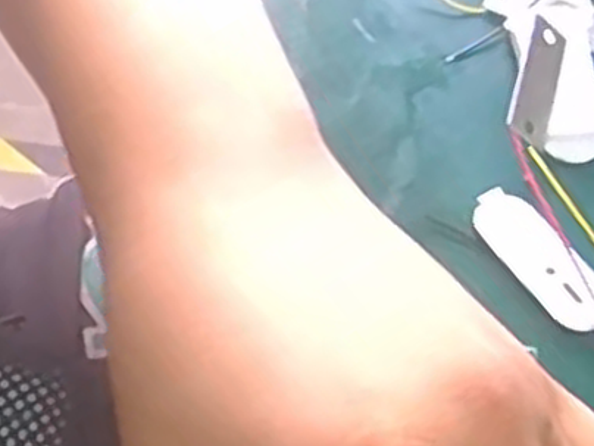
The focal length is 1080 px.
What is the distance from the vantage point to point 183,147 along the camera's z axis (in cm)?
24.0

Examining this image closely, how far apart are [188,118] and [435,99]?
118mm

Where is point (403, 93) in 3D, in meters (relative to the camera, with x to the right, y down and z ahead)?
(0.034, -0.041, 0.341)

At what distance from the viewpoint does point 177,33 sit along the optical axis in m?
0.27

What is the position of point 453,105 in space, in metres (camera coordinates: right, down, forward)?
(0.050, -0.037, 0.340)

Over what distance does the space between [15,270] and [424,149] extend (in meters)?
0.20

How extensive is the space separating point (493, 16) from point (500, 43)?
0.54 inches

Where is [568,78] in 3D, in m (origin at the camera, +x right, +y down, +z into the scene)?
(0.085, -0.045, 0.337)

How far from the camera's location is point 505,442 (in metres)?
0.20

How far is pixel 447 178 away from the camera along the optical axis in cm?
32.3

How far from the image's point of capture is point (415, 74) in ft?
1.14

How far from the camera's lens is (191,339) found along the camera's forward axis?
21.1cm

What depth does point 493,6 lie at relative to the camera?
36.8 centimetres

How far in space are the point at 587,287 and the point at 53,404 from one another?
0.16 m

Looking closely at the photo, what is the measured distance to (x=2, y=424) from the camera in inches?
12.52

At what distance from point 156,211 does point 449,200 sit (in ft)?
0.38

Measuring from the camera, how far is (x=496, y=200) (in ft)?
1.03
